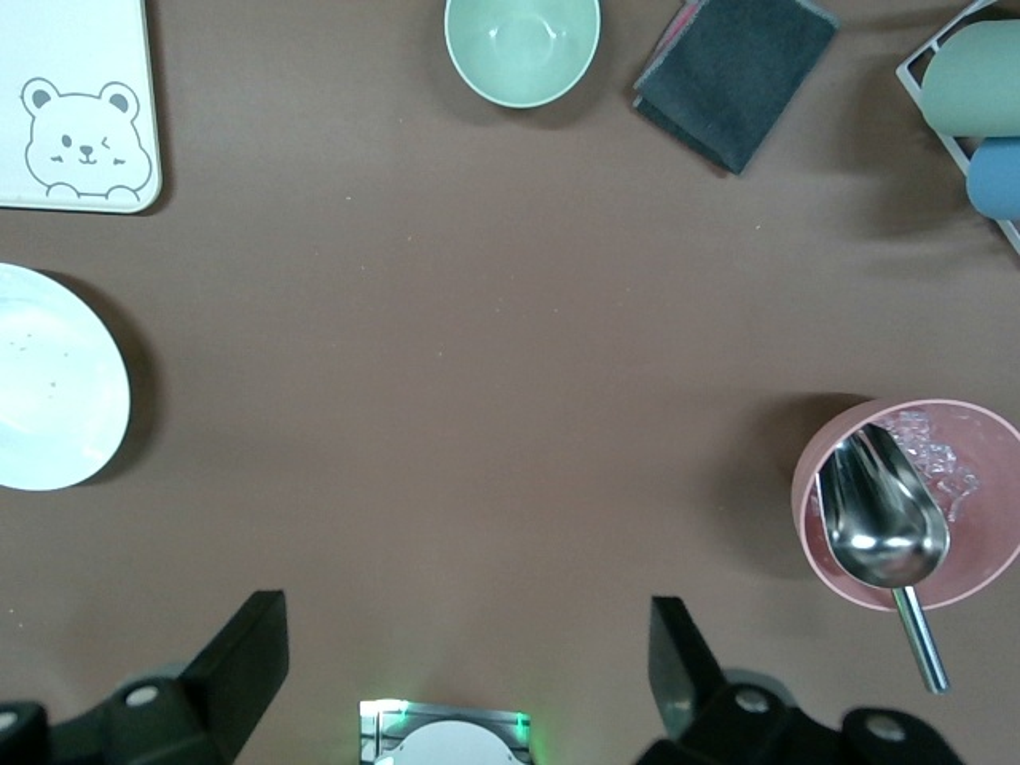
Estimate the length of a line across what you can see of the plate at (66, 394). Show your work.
Actual size ≈ 20.0 cm
Edges: (65, 287), (65, 486)
Size in the image = 486 − 287 = 199 px
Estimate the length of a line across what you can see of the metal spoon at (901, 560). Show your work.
Actual size ≈ 8.3 cm
Edges: (866, 584), (947, 530)
Size in the image = √((947 − 866)² + (584 − 530)²) = 97 px
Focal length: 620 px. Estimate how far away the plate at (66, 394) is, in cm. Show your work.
Distance = focal length × actual size ÷ size in the image = 620 × 20.0 ÷ 199 = 62.3 cm
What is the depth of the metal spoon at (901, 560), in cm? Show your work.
Distance = focal length × actual size ÷ size in the image = 620 × 8.3 ÷ 97 = 53.1 cm
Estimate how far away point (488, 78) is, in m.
0.516
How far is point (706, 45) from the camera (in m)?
0.504
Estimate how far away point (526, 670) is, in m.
0.687
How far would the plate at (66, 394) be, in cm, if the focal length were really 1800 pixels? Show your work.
Distance = focal length × actual size ÷ size in the image = 1800 × 20.0 ÷ 199 = 180.9 cm
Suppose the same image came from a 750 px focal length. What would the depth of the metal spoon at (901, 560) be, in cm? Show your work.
Distance = focal length × actual size ÷ size in the image = 750 × 8.3 ÷ 97 = 64.2 cm
